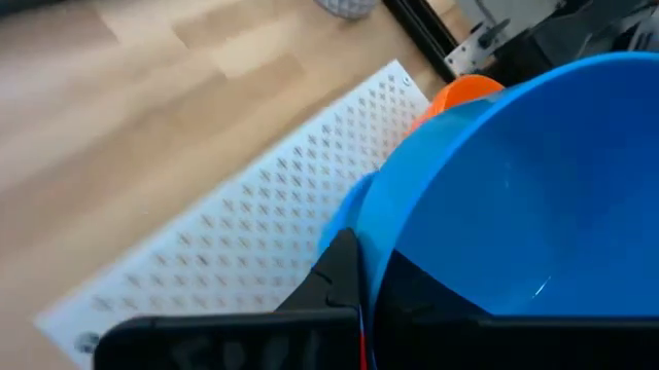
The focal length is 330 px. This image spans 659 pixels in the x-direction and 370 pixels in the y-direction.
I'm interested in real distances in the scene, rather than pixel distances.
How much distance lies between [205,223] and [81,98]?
0.215 metres

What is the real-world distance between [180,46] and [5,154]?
18.7cm

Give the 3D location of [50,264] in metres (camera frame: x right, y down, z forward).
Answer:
(-0.221, 0.060, 0.259)

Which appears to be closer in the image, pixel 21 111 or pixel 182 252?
pixel 182 252

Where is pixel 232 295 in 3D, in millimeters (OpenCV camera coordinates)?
(-58, 62, 191)

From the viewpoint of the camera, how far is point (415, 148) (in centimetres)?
9.5

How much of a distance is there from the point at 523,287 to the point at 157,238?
0.184 m

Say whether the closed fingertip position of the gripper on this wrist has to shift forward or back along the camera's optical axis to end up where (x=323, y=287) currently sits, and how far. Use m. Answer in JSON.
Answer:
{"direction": "back", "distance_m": 0.041}

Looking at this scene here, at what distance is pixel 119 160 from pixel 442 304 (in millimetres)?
326

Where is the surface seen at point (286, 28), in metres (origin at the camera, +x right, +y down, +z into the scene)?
(-0.060, -0.212, 0.438)

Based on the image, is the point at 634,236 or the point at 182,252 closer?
the point at 634,236

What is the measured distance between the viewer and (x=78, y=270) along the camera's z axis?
0.266 metres

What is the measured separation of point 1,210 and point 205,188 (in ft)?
0.494

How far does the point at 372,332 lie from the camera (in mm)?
77

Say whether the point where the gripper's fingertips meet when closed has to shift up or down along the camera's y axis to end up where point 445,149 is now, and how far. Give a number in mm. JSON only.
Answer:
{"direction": "up", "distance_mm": 28}

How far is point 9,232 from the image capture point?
0.253 meters

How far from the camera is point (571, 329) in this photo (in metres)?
0.036

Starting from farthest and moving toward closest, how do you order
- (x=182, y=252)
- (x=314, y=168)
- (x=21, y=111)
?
(x=21, y=111) > (x=314, y=168) > (x=182, y=252)

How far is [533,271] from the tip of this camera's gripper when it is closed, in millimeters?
90

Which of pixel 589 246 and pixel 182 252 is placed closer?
pixel 589 246

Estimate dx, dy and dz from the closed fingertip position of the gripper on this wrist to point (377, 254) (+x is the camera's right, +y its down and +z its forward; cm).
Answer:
(0.1, -0.3, -2.7)

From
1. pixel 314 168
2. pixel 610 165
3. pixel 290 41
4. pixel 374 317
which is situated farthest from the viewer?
pixel 290 41

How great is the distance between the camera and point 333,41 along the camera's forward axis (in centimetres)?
47.1

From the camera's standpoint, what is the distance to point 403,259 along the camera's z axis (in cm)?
8.4

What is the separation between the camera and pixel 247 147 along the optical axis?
366 millimetres

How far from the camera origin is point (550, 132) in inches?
4.76

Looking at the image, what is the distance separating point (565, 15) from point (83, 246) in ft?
2.067
